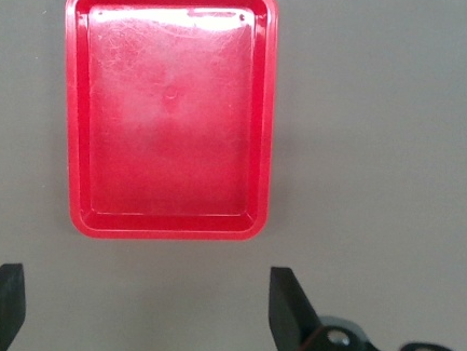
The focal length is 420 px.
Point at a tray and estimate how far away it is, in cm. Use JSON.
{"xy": [172, 62], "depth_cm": 55.0}
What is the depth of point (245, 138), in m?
0.56
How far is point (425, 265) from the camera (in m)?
0.60
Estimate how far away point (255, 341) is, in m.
0.61
